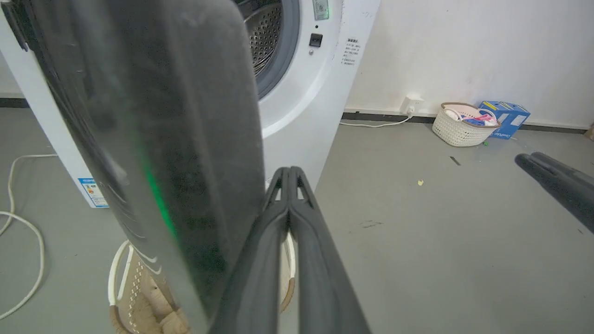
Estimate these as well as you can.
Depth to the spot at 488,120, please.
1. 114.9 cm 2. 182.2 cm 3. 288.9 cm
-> 1
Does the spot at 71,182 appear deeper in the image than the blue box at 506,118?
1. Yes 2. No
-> 2
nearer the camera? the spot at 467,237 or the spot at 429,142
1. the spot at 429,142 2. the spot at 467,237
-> 2
